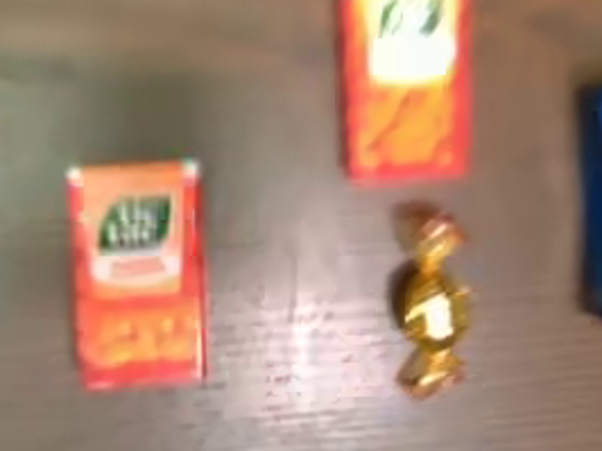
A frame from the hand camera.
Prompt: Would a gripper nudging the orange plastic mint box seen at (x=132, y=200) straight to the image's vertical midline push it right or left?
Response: right

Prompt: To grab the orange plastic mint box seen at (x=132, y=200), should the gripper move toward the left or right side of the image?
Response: left

